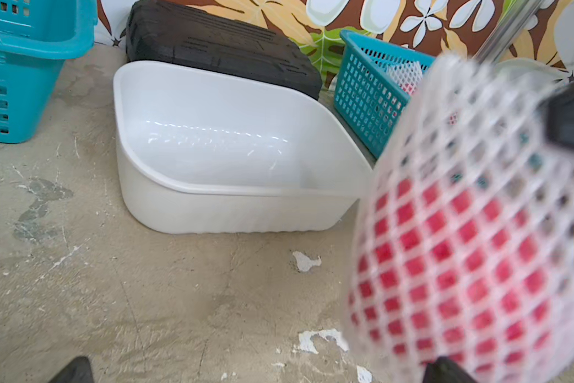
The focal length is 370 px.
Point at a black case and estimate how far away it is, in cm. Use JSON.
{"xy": [174, 34], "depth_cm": 41.3}
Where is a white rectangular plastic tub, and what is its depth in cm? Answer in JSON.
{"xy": [237, 156], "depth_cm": 41.1}
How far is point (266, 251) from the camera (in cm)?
33.1
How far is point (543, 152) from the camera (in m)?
0.123
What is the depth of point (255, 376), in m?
0.249
